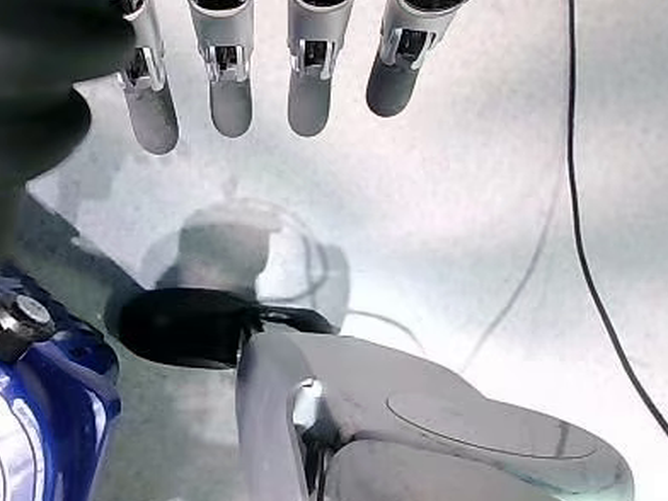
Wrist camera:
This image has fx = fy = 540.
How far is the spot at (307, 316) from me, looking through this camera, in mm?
The camera is 550 mm from the spot at (307, 316).
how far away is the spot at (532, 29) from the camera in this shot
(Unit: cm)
I'd say 61.7 cm.
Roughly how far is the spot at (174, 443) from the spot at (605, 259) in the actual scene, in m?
My estimate is 0.488 m.
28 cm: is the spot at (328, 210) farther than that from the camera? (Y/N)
Y
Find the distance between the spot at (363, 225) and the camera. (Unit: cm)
Looks like 58.8 cm.
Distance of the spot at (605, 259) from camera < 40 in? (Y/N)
Y
